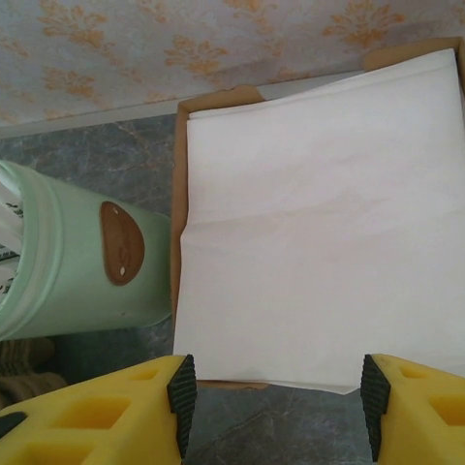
the cardboard napkin box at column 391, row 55 approach-axis distance ahead of gripper	214 mm.
the white napkin at column 333, row 251 approach depth from the fingertips	151 mm.
the cardboard napkin box above/below tool axis (wrist cam)	Up: 67 mm.
